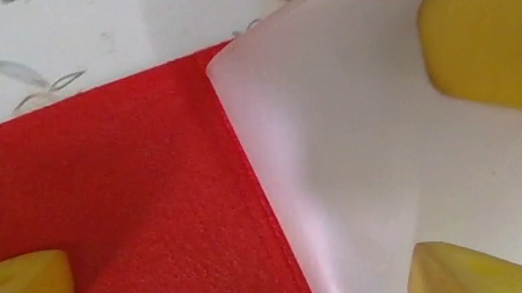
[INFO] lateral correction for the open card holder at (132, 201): left 2 cm
